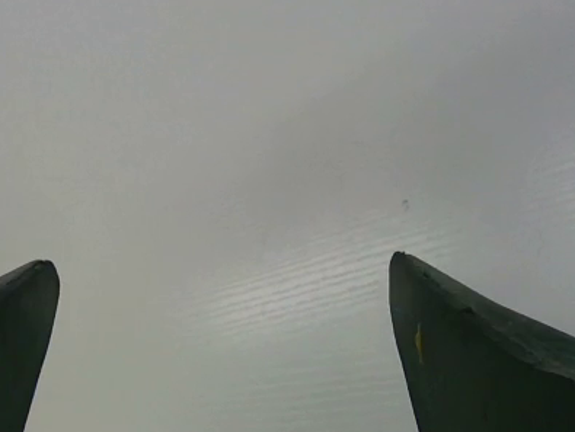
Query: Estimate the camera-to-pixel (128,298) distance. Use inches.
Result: 15.7 in
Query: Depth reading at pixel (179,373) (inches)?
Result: 14.7 in
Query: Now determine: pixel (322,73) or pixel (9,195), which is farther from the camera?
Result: pixel (9,195)
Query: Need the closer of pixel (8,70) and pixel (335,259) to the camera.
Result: pixel (335,259)
